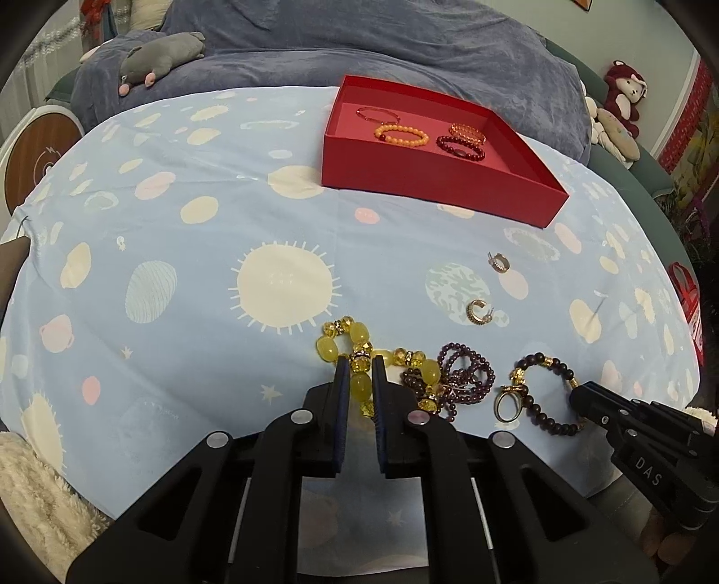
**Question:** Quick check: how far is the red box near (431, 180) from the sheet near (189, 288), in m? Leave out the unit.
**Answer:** 0.199

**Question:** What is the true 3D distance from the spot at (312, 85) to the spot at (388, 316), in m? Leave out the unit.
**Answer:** 0.838

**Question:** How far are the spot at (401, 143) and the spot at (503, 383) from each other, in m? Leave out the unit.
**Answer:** 0.268

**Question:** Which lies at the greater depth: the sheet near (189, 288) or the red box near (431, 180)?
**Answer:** red box

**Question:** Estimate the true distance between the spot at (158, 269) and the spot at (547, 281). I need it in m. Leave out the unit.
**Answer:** 0.310

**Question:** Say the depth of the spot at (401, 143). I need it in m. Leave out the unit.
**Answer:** 0.283

